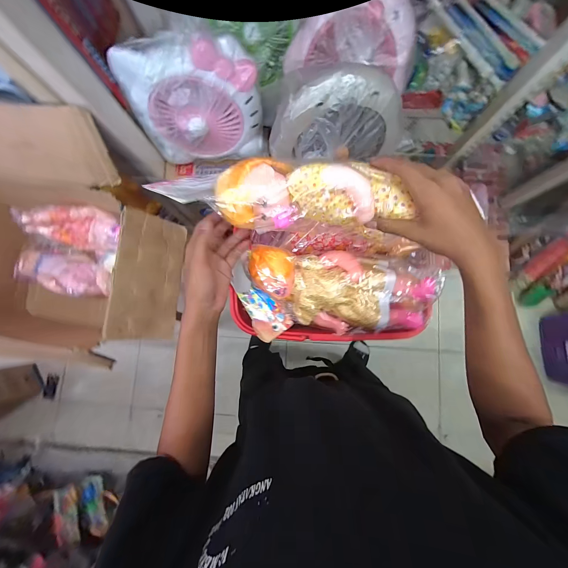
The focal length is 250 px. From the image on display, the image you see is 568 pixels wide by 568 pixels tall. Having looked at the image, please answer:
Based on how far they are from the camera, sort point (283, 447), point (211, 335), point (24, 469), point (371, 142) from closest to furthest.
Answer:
point (283, 447) → point (211, 335) → point (371, 142) → point (24, 469)

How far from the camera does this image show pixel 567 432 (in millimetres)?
253

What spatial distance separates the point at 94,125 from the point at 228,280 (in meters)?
0.38

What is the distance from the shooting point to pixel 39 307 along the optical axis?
759mm

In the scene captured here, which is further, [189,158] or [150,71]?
[189,158]

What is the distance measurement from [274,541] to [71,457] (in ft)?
5.05

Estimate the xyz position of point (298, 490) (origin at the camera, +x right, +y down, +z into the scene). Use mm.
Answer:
(16, 232, 287)

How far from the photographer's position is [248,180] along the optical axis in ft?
0.95

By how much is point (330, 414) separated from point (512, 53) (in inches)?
42.47

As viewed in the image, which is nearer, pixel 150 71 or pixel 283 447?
pixel 283 447

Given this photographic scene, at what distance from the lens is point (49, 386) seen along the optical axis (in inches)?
51.08

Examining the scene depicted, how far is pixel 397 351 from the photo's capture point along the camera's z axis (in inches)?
50.16

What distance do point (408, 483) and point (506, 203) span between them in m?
1.54

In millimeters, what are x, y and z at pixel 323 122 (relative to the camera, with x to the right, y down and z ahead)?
(68, -276, 435)

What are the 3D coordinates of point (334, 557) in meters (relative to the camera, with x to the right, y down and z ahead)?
(0.051, 0.278, 0.259)

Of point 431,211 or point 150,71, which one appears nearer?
point 431,211

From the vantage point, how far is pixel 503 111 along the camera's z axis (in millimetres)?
745

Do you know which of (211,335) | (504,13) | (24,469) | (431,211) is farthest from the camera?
(24,469)

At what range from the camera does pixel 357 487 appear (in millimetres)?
290

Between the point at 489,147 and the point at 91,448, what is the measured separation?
96.72 inches

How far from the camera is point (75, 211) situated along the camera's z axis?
0.58 m

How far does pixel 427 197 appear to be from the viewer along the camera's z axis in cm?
26.9

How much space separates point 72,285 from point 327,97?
2.416ft
